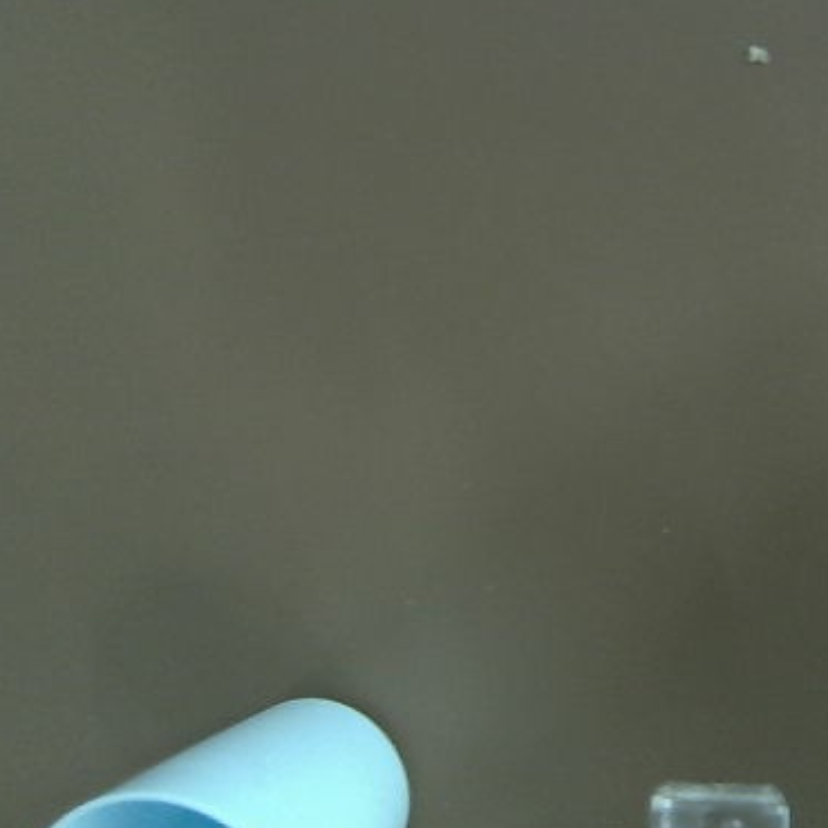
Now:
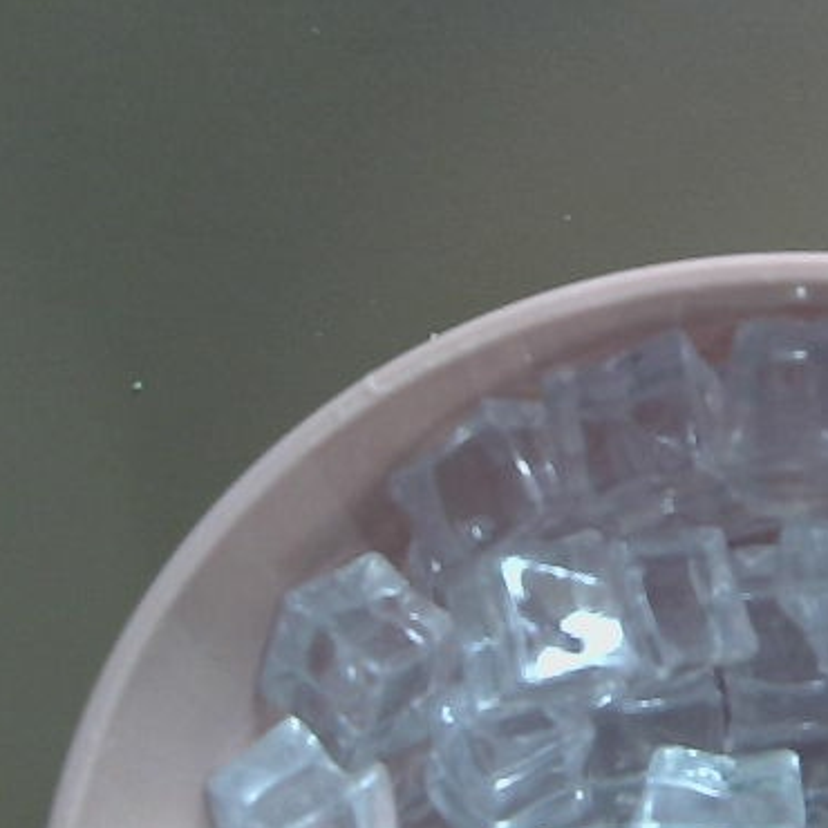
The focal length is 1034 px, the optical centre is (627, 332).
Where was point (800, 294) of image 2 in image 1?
out of view
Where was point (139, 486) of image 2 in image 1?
out of view
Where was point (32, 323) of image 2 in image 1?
out of view
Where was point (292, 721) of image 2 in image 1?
out of view
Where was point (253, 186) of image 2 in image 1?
out of view
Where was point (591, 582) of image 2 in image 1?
out of view
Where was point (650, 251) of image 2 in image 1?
out of view
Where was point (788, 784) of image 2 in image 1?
out of view
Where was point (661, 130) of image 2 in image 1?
out of view
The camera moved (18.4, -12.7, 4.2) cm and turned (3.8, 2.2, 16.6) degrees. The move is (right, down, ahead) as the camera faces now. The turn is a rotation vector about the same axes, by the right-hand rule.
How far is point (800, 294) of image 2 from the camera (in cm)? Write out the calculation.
In image 1: out of view, so can't triangulate
Estimated depth ≈ 12.9 cm
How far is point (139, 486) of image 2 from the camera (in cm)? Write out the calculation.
In image 1: out of view, so can't triangulate
Estimated depth ≈ 24.0 cm
